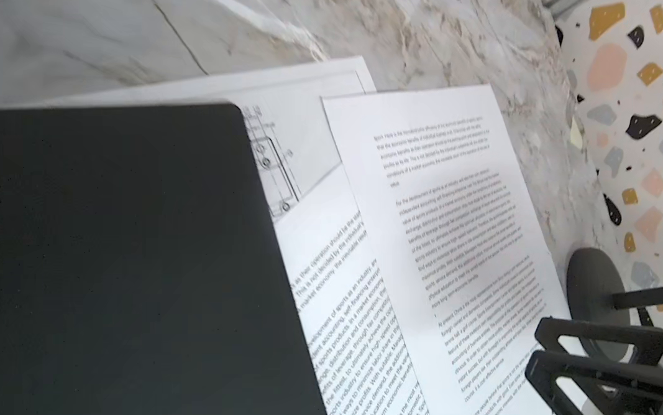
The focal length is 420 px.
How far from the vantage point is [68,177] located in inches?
7.42

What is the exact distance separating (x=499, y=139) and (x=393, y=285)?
0.20 meters

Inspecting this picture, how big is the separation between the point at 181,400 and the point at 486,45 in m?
0.38

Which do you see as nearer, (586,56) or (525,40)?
(525,40)

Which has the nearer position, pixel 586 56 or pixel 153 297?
pixel 153 297

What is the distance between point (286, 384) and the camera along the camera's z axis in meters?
0.21

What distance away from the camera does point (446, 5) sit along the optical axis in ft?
1.24

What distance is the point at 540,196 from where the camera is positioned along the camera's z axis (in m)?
0.39

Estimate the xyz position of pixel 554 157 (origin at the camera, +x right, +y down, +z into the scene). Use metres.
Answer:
(0.253, -0.052, 0.430)

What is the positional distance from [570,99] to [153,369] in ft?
1.73

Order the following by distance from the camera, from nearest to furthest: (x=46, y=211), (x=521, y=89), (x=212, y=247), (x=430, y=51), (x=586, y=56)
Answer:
(x=46, y=211)
(x=212, y=247)
(x=430, y=51)
(x=521, y=89)
(x=586, y=56)

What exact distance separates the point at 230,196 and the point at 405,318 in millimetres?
127

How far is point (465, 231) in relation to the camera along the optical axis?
31.5 cm

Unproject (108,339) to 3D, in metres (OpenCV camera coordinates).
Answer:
(-0.083, 0.048, 0.181)

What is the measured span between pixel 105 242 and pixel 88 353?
0.04m

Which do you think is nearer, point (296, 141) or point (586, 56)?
point (296, 141)

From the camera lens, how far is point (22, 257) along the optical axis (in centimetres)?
17.5

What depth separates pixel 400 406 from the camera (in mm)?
244

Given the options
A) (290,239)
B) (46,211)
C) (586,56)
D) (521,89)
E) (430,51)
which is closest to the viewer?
(46,211)

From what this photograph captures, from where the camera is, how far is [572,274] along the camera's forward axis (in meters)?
0.38

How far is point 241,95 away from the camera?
0.24 m

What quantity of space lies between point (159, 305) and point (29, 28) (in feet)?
0.39

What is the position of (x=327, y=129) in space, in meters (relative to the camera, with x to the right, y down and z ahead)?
(0.000, -0.045, 0.266)
